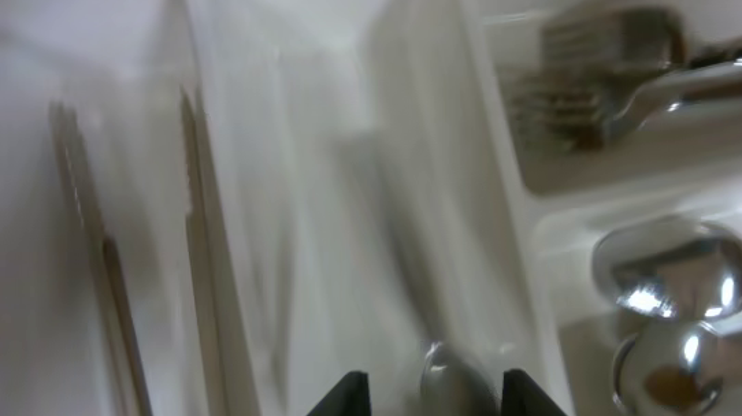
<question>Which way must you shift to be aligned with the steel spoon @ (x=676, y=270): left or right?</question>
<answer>right</answer>
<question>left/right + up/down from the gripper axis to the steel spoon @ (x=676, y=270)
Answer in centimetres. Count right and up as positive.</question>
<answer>[10.0, -2.2]</answer>
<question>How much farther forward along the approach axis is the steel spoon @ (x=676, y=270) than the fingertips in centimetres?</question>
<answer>8.9</answer>
